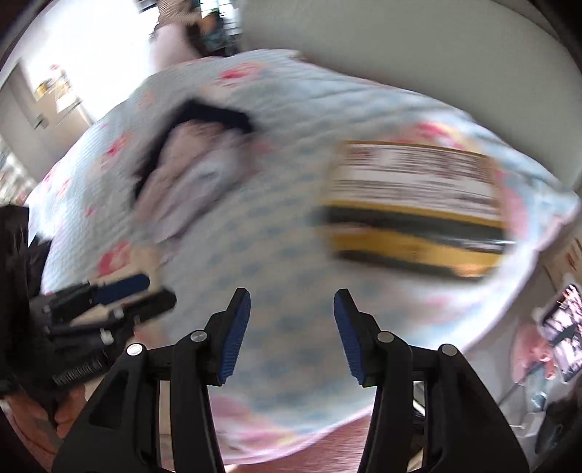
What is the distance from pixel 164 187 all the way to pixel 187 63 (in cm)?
86.8

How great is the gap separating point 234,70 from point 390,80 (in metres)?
0.414

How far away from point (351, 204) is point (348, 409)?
0.511ft

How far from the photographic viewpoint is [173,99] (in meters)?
0.576

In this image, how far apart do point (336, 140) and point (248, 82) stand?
0.335 m

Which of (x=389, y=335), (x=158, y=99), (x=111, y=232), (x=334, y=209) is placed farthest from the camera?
(x=158, y=99)

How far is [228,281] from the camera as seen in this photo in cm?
21.8

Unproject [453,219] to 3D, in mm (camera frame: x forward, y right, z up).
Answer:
(110, 101, 11)

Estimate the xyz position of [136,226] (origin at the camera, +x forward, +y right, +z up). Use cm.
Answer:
(37.3, -30.8, 2.2)

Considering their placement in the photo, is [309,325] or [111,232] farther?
[111,232]

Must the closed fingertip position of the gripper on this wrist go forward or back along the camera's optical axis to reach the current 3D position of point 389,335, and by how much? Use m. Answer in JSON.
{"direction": "back", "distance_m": 0.056}

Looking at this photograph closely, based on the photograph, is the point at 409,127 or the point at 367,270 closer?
the point at 367,270

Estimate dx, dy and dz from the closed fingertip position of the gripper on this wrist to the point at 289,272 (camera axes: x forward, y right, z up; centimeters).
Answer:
(6.2, -0.1, 0.7)

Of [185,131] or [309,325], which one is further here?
[185,131]

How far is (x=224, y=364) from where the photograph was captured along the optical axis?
0.224 ft

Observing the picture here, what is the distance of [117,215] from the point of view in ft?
1.331

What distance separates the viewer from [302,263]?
0.191m

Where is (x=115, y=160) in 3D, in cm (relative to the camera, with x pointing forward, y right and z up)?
(55.1, -58.9, 26.3)

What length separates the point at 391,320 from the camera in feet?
0.470

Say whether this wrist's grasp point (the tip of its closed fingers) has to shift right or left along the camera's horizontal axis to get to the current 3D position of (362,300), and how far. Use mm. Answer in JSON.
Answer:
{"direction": "right", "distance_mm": 55}

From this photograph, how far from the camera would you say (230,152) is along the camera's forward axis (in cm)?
26.8

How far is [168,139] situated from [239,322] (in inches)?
11.40

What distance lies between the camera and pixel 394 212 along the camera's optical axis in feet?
0.420

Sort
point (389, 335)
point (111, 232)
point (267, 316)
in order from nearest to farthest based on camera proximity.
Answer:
point (389, 335) < point (267, 316) < point (111, 232)

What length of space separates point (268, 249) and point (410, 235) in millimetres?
127

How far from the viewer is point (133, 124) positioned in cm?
63.0

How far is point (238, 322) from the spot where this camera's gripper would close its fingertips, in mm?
44
